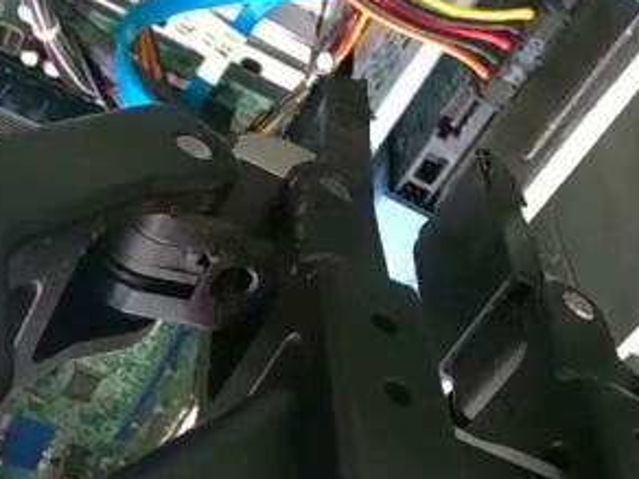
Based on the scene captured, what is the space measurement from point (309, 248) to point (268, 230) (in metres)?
0.012

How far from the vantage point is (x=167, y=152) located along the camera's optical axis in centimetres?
10.7

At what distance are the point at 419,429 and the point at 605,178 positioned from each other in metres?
0.236

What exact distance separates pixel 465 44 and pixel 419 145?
0.099 ft

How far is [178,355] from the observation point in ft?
1.295

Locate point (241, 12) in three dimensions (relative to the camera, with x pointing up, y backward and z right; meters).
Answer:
(0.074, -0.280, -0.025)

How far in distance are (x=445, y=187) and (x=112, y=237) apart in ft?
0.370

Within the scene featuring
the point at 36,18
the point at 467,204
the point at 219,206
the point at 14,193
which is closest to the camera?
the point at 14,193

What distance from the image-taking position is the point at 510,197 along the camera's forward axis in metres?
0.142

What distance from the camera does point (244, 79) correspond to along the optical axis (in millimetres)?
343

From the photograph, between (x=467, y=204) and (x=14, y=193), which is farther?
(x=467, y=204)

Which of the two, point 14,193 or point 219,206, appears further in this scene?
point 219,206

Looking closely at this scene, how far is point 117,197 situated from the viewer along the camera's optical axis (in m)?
0.095

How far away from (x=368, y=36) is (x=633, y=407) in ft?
0.578

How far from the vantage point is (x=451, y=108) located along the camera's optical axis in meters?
0.193

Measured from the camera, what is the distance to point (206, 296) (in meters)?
0.108

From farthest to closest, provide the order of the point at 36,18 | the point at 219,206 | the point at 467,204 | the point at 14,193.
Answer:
1. the point at 36,18
2. the point at 467,204
3. the point at 219,206
4. the point at 14,193

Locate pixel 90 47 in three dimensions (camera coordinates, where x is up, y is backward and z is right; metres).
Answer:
(0.060, -0.271, -0.071)

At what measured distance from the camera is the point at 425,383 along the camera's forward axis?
8.3cm

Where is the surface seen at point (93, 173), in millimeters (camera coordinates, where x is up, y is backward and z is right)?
(7, -96, -25)

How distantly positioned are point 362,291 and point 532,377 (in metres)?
0.030

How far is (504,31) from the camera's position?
0.173 meters
